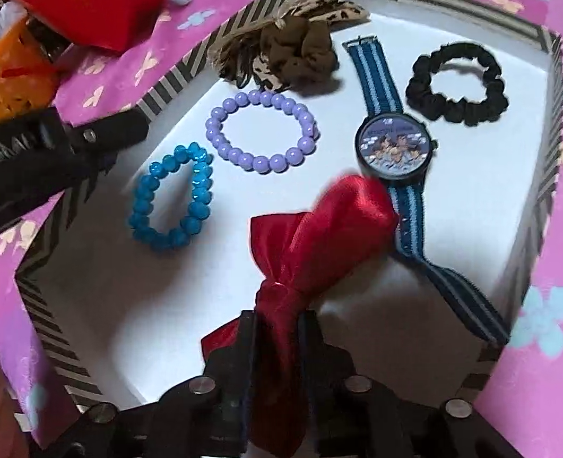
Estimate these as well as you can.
**Report the depth value at the black scrunchie at [456, 82]. I need it in inches.**
approx. 6.8 inches

**Quick one: depth of the red satin bow at [321, 234] in inches?**
approx. 4.5 inches

**What distance separates the surface at [83, 404] from the camera in inches?**
approx. 4.3 inches

**What's the camera depth reading for the brown scrunchie at [294, 49] in inches?**
approx. 7.0 inches

**Report the depth value at the blue striped watch at [396, 149]. I need it in inches.**
approx. 5.8 inches

**In this photo, does the surface at [93, 135] lie less than 2 inches from the point the shot was taken from?**
nope

